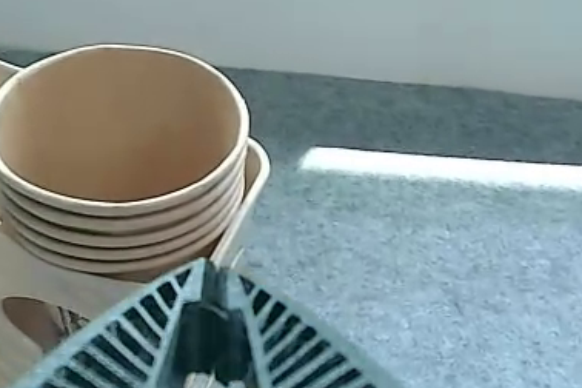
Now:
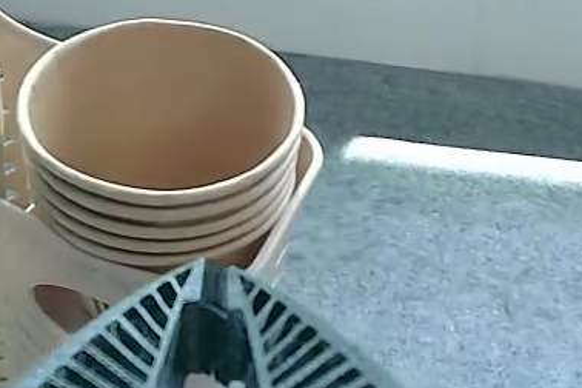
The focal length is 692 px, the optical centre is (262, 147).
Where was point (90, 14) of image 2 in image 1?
[44, 38]
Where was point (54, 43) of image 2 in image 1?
[16, 70]
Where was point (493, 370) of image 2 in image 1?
[445, 362]
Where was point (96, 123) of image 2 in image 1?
[56, 144]
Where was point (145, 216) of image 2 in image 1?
[102, 226]
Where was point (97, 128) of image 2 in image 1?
[58, 148]
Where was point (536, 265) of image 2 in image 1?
[483, 262]
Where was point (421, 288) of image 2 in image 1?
[376, 289]
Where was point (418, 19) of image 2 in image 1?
[366, 33]
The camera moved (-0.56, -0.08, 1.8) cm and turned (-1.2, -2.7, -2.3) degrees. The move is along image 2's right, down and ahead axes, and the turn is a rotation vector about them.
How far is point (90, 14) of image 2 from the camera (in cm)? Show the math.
Match in image 1: (44, 38)
Lens distortion: small
Without the rotation = (44, 38) rotated by (1.2, 2.7, 2.3) degrees = (83, 17)
Disparity in x = 83 − 90 = -7 px, too small to triangulate
Depth ≈ 52.4 cm
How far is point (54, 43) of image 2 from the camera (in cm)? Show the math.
Match in image 1: (16, 70)
Lens distortion: small
Without the rotation = (16, 70) rotated by (1.2, 2.7, 2.3) degrees = (55, 48)
Disparity in y = 48 − 43 = 5 px, too small to triangulate
Depth ≈ 23.7 cm
